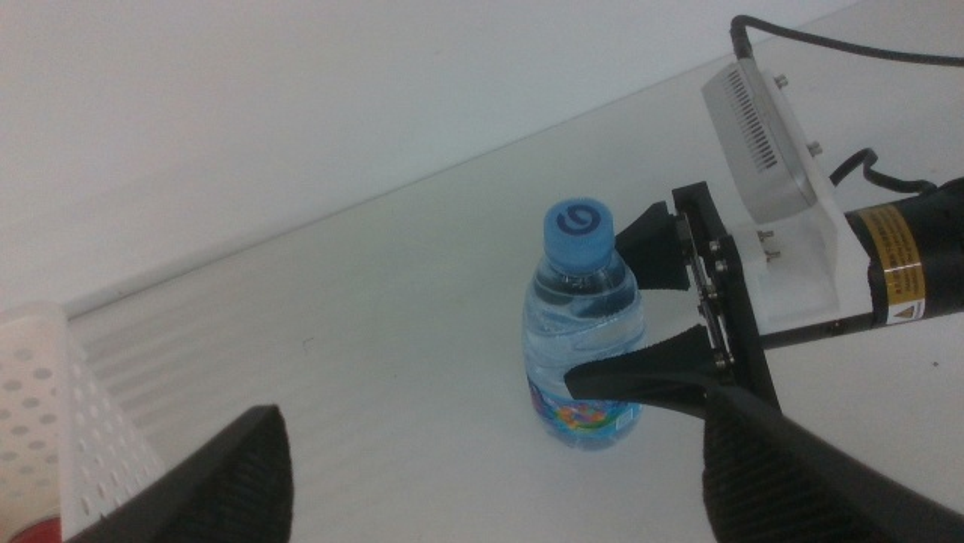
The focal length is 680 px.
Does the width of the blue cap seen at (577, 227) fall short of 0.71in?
no
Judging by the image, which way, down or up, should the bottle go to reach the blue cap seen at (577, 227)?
up
